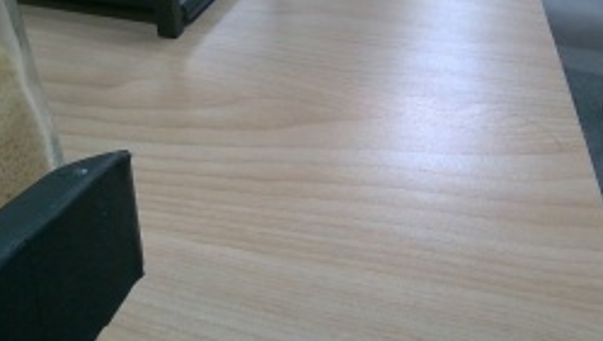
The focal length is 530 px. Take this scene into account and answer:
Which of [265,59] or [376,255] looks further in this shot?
[265,59]

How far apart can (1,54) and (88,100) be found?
97 millimetres

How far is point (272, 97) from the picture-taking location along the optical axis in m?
0.235

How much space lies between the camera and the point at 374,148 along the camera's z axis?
0.210 m

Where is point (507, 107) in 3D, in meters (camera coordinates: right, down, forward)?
(0.096, -0.029, 0.236)

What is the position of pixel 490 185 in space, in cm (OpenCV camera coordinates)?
(7.2, 0.6, 19.5)

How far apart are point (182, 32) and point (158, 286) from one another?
162mm

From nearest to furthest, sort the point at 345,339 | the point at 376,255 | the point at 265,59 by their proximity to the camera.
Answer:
the point at 345,339 < the point at 376,255 < the point at 265,59

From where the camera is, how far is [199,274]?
0.533ft

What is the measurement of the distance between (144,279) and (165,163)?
5.3cm

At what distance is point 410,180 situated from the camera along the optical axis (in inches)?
7.74

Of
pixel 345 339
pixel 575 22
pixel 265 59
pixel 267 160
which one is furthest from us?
pixel 575 22

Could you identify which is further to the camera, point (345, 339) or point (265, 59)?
point (265, 59)

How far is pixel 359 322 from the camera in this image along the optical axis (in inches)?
5.93

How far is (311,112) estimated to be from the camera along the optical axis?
228 millimetres

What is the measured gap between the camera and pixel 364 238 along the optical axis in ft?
0.572

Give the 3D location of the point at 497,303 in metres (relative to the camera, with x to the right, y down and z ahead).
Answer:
(0.059, 0.040, 0.156)

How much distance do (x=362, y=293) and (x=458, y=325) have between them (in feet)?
0.095

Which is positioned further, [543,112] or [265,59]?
[265,59]

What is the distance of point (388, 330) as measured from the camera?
0.489ft

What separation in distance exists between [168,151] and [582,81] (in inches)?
66.29

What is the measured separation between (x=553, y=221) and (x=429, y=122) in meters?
0.068

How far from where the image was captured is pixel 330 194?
0.622ft
